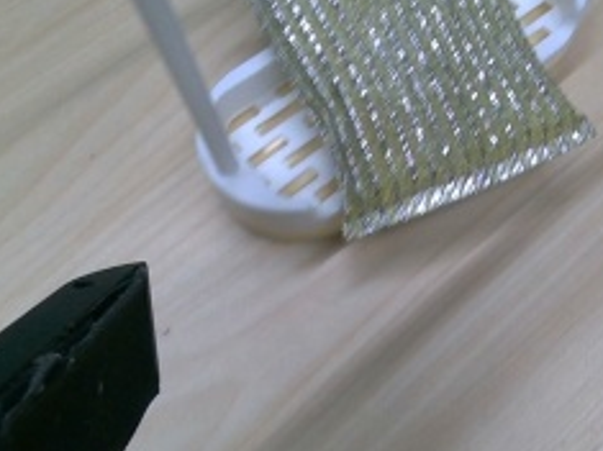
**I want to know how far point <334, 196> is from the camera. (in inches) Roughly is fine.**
Looking through the camera, point <334, 196> is about 8in away.

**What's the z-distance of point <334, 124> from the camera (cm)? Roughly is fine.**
Point <334, 124> sits 18cm from the camera.

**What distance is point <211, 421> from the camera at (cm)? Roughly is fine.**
The z-distance from the camera to point <211, 421> is 19cm.

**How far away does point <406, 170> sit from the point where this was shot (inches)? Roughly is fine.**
Looking through the camera, point <406, 170> is about 7in away.

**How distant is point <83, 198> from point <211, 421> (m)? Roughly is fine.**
The straight-line distance between point <211, 421> and point <83, 198> is 0.10m.

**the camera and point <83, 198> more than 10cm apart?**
yes

